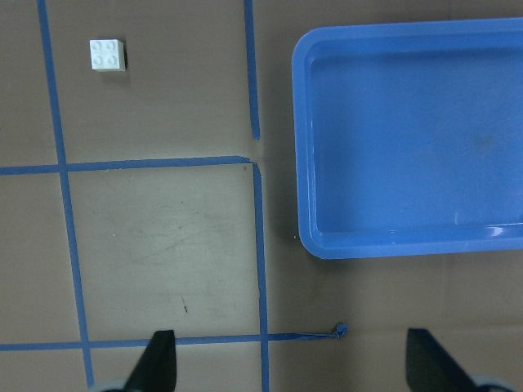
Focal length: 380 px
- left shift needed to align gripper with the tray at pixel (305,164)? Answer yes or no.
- No.
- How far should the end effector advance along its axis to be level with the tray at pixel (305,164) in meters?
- Roughly 0.288 meters.
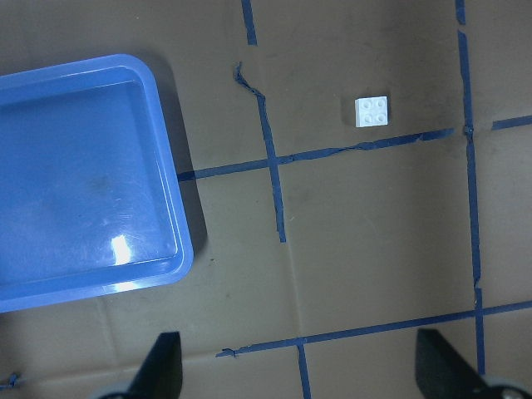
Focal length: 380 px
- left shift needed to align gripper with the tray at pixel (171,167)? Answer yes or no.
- Yes.
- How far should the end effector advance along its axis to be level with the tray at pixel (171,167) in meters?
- Roughly 0.280 meters.
